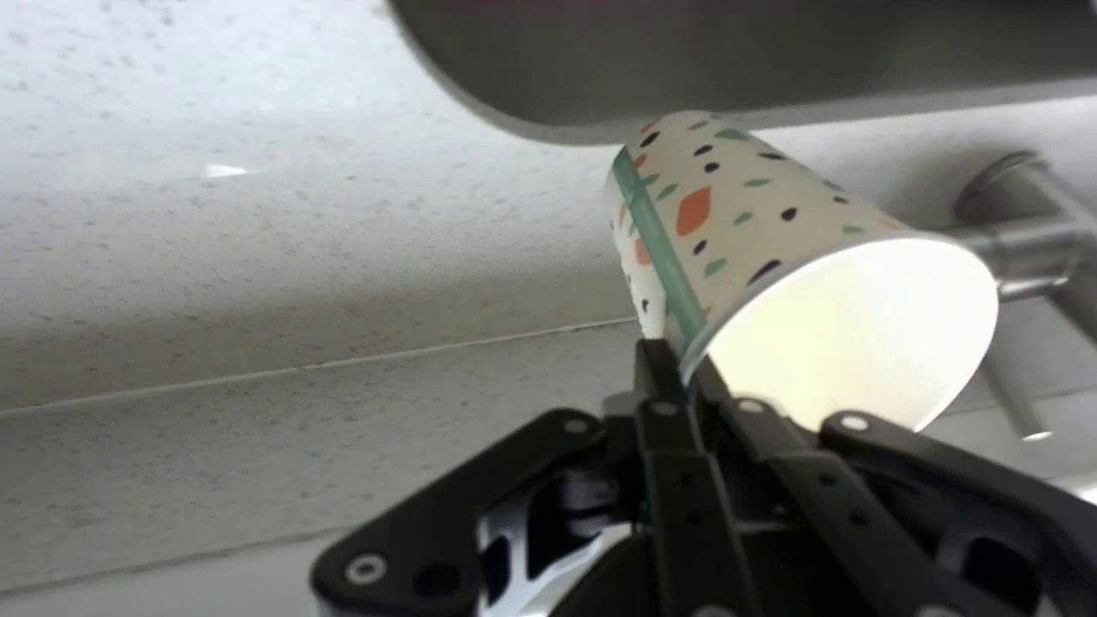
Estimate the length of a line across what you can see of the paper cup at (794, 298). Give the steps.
True size ≈ 12.0 cm
Opposite edges: (605, 199), (963, 386)
Size in the image = √((963 - 605)² + (386 - 199)²) = 404 px
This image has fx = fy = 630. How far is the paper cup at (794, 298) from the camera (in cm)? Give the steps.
Depth = focal length × true size / size in the image = 630 × 12.0 / 404 = 18.7 cm
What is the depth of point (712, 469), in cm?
9.9
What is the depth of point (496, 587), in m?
0.098
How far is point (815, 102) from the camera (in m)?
0.336
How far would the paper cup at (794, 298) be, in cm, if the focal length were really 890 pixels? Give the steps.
Depth = focal length × true size / size in the image = 890 × 12.0 / 404 = 26.4 cm
